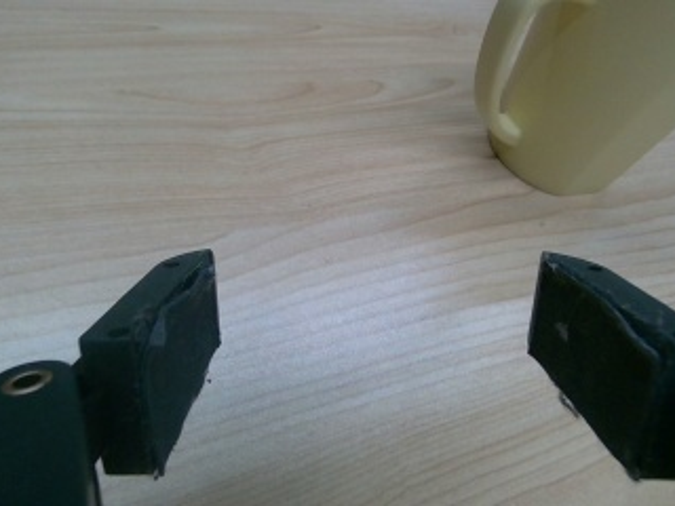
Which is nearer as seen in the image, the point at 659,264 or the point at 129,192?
the point at 129,192

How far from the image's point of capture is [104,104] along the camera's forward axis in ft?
0.70

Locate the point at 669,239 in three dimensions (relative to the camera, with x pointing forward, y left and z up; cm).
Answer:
(23.5, -17.0, 0.7)

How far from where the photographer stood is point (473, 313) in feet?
0.60

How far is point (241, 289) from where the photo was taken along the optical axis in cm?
17.0

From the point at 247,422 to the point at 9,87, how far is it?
7.44 inches

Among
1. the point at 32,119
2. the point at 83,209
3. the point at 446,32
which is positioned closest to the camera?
the point at 83,209

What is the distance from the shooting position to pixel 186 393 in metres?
0.08

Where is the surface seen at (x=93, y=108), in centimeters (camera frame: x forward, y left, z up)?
(20.9, 11.3, 6.7)

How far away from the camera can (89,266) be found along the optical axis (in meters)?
0.16

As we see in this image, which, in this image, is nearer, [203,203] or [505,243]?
[203,203]

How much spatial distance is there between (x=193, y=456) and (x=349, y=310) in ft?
0.24

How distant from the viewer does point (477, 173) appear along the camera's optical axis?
0.775 feet

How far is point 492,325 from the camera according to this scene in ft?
0.60

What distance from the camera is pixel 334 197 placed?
0.21 meters

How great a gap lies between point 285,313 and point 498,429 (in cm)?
8.5

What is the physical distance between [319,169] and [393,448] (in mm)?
125
